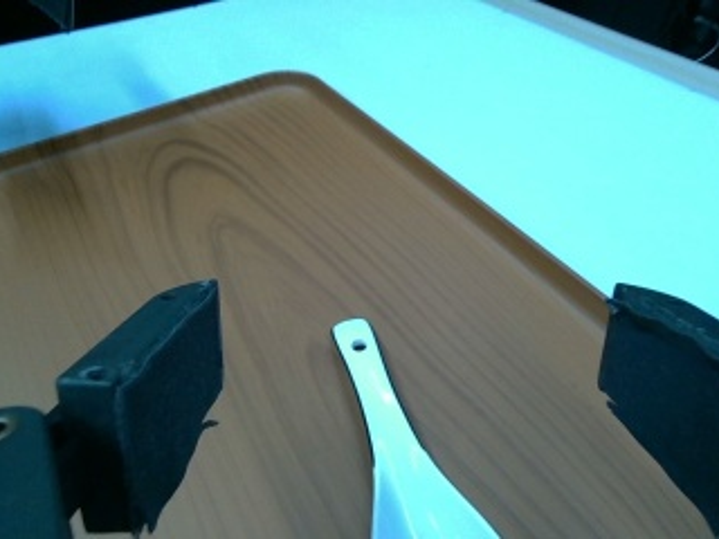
Could you tell me how far apart the spoon at 394,448 and the point at 124,297 really are? Tell me briefly. Approximately 6.0 in.
Of the point at 493,416 and the point at 196,209, which one is farther from the camera? Tell me briefly. The point at 196,209, I'd say.
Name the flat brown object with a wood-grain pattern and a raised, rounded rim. It is a tray with a wood-grain finish.
Depth-wise, the point at 239,295 or the spoon at 394,448: which comes first? Tell me briefly. The spoon at 394,448 is closer to the camera.
Compute the depth of the point at 657,34 in camera coordinates. Tell me briefly. 50.0 in or so.
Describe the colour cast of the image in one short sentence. The image has a strong cyan tint, most visible on the bright pale surfaces.
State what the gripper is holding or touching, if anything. Nothing; its jaws are open.
